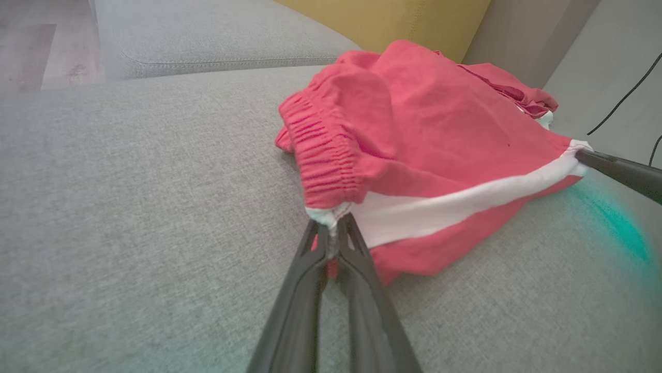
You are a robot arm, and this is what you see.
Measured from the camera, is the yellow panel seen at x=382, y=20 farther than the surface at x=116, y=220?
Yes
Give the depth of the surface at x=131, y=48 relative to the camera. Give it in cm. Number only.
40.2
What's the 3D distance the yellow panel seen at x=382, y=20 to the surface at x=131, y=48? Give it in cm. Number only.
56.0
